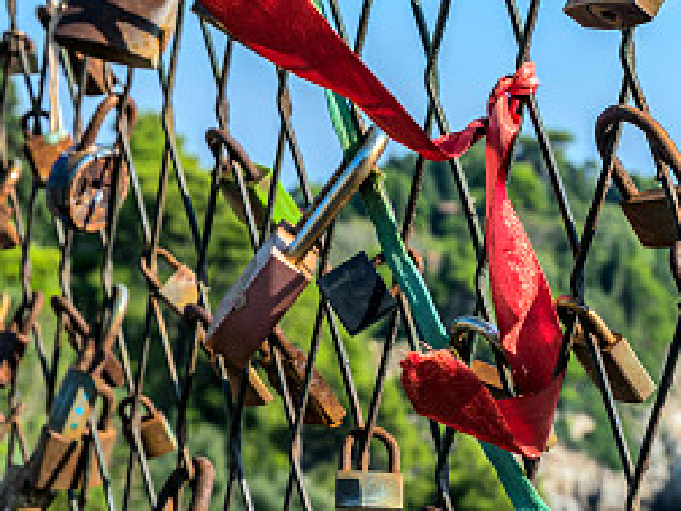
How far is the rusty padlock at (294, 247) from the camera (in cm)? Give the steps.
Edges: (379, 131), (219, 357)
Physical span ≈ 14.9 cm
Apparent span = √((379 − 219)² + (357 − 131)²) = 277 px
Focal length ≈ 1580 px
Depth = focal length × physical span ÷ apparent span = 1580 × 14.9 ÷ 277 = 85.0 cm
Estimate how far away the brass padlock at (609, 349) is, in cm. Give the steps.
Edges: (564, 299), (639, 404)
Physical span ≈ 6.2 cm
Apparent span = √((639 − 564)² + (404 − 299)²) = 129 px
Depth = focal length × physical span ÷ apparent span = 1580 × 6.2 ÷ 129 = 75.9 cm
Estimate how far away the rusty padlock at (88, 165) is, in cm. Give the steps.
Edges: (131, 99), (65, 223)
Physical span ≈ 10.4 cm
Apparent span = √((131 − 65)² + (223 − 99)²) = 140 px
Depth = focal length × physical span ÷ apparent span = 1580 × 10.4 ÷ 140 = 117.4 cm
